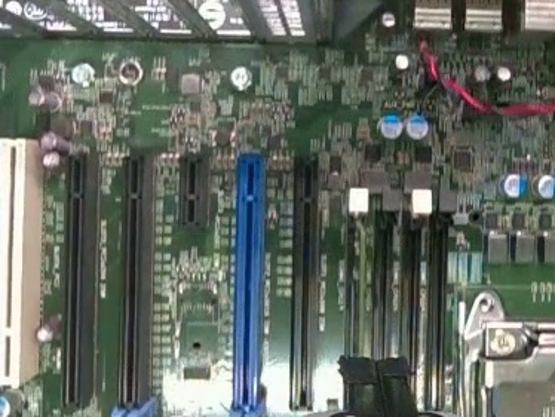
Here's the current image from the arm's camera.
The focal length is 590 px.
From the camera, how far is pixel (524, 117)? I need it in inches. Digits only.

8.2

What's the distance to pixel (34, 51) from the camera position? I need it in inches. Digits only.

8.9

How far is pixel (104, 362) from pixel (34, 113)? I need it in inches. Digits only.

3.8

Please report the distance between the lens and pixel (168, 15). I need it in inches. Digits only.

7.3

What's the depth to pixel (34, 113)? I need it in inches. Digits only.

8.9

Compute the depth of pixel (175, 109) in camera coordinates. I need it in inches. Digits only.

8.7

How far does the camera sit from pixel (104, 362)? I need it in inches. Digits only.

9.0

